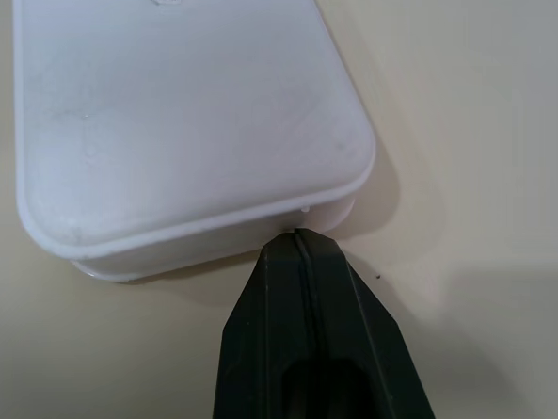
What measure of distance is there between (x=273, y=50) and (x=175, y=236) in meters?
0.052

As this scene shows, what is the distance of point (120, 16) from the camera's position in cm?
9.1

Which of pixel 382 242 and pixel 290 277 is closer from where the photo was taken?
pixel 290 277

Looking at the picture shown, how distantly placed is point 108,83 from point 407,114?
8.9 cm

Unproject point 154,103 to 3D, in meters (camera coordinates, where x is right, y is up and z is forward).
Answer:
(-0.028, 0.024, 0.082)

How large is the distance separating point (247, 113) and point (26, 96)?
0.169ft

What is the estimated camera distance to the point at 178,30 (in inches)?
3.56

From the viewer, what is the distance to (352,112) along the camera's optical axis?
0.091 metres

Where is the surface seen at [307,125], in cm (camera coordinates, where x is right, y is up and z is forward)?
(0.6, 1.9, 8.6)

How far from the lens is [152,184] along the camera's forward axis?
76 millimetres

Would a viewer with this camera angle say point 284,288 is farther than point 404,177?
No

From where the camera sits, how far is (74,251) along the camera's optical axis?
71 mm

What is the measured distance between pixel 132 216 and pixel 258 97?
39mm

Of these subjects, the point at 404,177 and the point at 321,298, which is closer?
the point at 321,298

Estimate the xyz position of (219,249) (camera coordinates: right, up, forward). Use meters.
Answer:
(-0.014, -0.010, 0.089)

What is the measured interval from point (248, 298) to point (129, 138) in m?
0.043

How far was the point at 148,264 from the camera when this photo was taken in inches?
3.33

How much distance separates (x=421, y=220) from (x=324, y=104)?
4.5 cm

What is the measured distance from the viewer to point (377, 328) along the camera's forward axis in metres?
0.063

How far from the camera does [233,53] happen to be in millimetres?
90

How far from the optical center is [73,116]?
0.080 metres
